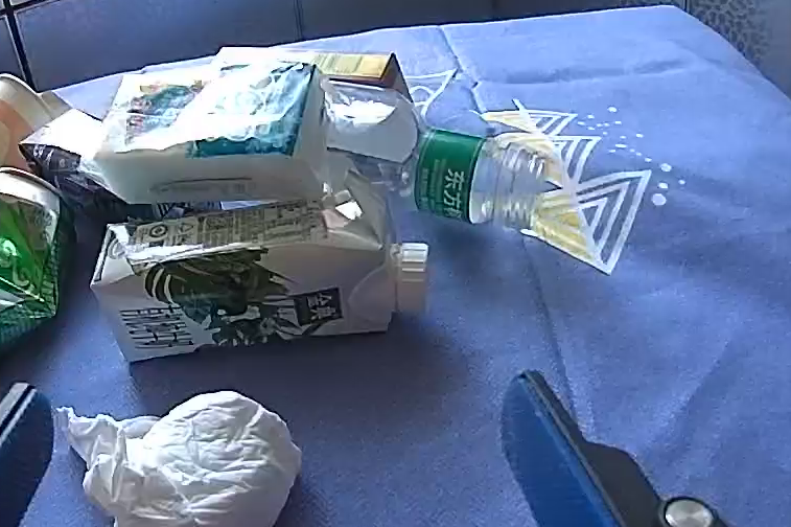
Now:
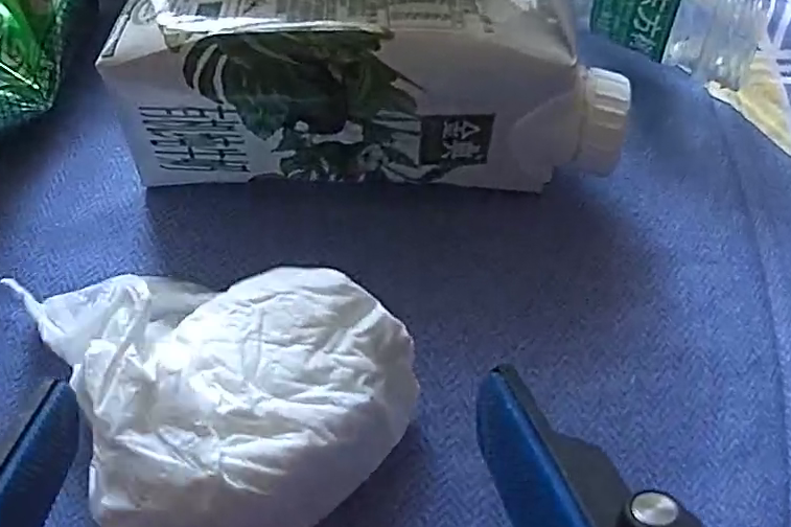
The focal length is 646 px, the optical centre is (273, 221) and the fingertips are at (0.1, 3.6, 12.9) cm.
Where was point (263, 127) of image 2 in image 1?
[198, 315]
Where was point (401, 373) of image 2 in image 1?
[283, 444]
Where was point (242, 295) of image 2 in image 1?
[179, 415]
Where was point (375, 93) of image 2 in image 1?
[261, 286]
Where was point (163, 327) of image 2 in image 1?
[137, 441]
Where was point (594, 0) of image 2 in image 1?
[415, 190]
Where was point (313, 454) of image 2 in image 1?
[242, 498]
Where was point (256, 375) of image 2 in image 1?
[199, 460]
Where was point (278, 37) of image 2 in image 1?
[199, 260]
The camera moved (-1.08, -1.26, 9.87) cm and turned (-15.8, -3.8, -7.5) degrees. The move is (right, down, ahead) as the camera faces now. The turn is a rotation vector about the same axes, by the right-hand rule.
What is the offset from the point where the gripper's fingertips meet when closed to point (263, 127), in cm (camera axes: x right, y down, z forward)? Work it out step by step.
Match in image 1: (198, 315)
Lens distortion: small
Without the rotation = (198, 315) rotated by (15.8, 3.8, 7.5) degrees = (241, 128)
Disparity in x = 241 - 263 = -22 px
Pixels from centre = 241 - 273 = -32 px
Depth = (focal length × move right - pixels from centre × move ahead) / disparity = (646 × (-1.08) - (-32) × 9.87) / (-22) = (-697.68 - (-315.84)) / (-22) = -381.84 / (-22) = 17.4 cm
Right of the camera = (x - centre x) × depth / focal length = (263 - 273) × 17.4 / 646 = -0.3 cm
Down from the camera = (y - centre y) × depth / focal length = (127 - 221) × 17.4 / 646 = -2.5 cm
From the fingertips = (right, down, depth) - fingertips = (-0.3, -2.5, 17.4) - (0.1, 3.6, 12.9) = (-0.4, -6.1, 4.5) cm
Between the fingers? no
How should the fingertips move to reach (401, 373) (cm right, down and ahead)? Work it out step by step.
Match in image 1: (283, 444)
Lens distortion: too large to triangulate
Estimated depth ≈ 12.8 cm
Right of the camera = (x - centre x) × depth / focal length = (401 - 273) × 12.8 / 646 = 2.5 cm
Down from the camera = (y - centre y) × depth / focal length = (373 - 221) × 12.8 / 646 = 3.0 cm
From the fingertips = (right, down, depth) - fingertips = (2.5, 3.0, 12.8) - (0.1, 3.6, 12.9) = (2.4, -0.6, -0.1) cm
Between the fingers? maybe
